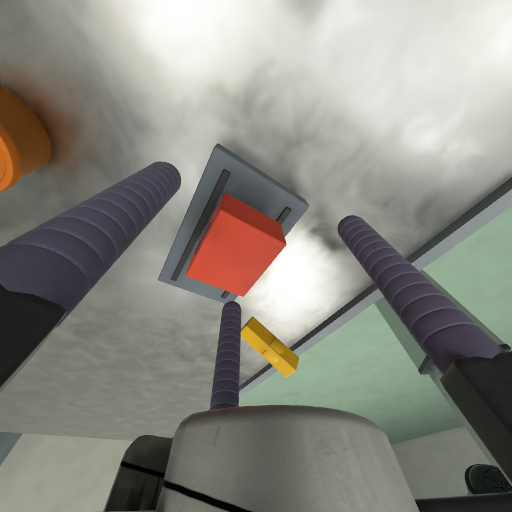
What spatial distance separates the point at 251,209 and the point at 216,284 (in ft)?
0.306

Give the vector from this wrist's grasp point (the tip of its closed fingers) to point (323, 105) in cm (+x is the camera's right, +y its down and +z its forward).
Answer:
(7.7, -15.7, 7.4)

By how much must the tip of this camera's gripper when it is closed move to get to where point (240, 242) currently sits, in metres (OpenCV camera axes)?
(-0.012, -0.005, 0.050)

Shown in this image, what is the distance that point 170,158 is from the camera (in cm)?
24.0

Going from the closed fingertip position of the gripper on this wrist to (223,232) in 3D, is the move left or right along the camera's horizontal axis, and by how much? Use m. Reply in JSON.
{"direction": "left", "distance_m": 0.028}

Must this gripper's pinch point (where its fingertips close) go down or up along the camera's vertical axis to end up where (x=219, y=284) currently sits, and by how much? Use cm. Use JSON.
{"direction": "down", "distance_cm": 4.1}

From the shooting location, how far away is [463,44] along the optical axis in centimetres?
19.1

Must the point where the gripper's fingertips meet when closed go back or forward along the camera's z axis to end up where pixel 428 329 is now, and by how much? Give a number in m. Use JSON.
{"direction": "back", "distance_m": 0.077}

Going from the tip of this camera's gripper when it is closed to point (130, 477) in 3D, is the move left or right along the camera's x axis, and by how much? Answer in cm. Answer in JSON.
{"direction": "left", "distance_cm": 2.3}

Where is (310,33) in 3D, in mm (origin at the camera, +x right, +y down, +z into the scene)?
(51, -208, 182)

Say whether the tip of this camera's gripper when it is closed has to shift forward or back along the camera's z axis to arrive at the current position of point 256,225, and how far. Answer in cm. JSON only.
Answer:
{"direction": "forward", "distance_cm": 4.6}

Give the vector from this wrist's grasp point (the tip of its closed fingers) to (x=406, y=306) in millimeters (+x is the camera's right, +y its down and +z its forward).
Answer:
(59, 28, -68)

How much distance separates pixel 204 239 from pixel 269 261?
7.0 centimetres

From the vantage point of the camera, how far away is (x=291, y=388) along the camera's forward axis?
3.014m

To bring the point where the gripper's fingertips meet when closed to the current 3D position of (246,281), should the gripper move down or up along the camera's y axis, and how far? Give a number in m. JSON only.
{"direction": "down", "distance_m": 0.038}

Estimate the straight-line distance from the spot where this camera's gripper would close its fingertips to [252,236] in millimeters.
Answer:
48

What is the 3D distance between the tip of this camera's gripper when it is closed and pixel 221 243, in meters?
0.059

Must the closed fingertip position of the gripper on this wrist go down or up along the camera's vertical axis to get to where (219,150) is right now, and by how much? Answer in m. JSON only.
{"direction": "up", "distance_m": 0.102}

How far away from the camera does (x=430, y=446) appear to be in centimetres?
527.2

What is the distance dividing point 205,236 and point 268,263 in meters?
0.071
